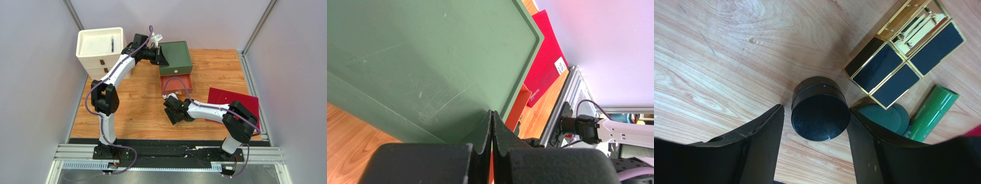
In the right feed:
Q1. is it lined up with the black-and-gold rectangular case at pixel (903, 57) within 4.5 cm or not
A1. no

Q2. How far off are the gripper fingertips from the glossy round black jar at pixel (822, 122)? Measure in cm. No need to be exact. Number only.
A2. 3

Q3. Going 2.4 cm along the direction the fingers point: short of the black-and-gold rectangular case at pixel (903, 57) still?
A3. no

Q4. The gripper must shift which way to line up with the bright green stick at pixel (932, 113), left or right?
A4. right

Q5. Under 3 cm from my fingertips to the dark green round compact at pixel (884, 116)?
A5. no

